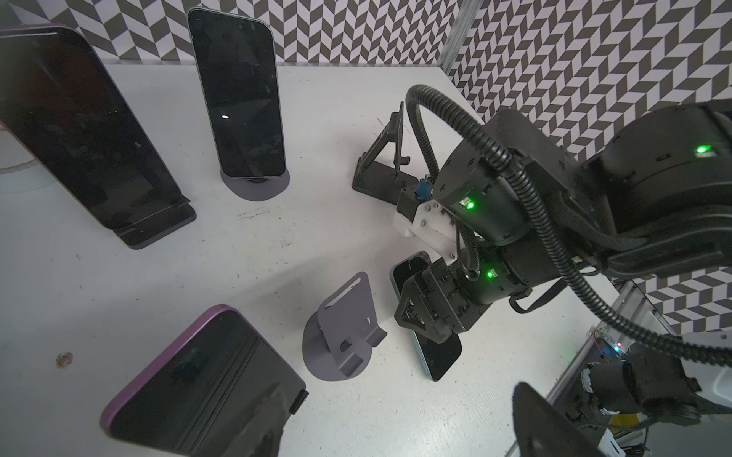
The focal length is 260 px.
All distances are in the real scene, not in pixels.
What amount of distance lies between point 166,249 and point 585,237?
39.8 cm

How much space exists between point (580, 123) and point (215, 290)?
2.434 ft

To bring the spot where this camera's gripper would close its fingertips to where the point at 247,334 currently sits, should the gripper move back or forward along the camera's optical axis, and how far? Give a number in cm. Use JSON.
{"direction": "forward", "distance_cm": 7.7}

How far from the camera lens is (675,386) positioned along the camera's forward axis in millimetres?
306

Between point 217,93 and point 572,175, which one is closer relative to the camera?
point 572,175

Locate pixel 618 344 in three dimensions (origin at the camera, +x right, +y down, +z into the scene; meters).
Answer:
(0.395, 0.156, 0.452)

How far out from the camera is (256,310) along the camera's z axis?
29.4cm

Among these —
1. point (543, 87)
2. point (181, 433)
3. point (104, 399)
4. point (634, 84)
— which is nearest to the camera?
point (181, 433)

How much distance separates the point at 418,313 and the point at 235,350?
15.9cm

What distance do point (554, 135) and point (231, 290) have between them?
2.372 feet

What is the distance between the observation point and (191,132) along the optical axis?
36.8 cm

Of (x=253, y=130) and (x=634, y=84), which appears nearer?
(x=253, y=130)

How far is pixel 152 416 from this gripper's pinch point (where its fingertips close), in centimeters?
13.1

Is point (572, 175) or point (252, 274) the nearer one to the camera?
point (572, 175)

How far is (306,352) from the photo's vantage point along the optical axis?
29.3 centimetres

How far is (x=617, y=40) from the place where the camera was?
1.583 feet

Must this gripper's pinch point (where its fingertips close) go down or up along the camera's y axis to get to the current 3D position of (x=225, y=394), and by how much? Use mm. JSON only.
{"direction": "down", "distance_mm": 40}

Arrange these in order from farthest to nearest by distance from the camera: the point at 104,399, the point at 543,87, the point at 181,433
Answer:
the point at 543,87
the point at 104,399
the point at 181,433

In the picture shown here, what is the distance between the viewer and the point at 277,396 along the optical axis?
0.283 feet

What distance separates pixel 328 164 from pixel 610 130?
57.7cm

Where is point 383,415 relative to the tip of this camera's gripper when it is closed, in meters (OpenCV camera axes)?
(-0.012, 0.127, 0.198)

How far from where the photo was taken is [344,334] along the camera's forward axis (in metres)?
0.244

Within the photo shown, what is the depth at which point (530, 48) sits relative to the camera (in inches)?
23.36

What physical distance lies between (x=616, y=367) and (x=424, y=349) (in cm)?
29.3

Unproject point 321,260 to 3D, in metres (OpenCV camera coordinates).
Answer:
(-0.099, 0.015, 0.350)

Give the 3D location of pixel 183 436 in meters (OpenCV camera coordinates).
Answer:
(-0.124, 0.102, 0.149)

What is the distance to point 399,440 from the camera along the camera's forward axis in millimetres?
287
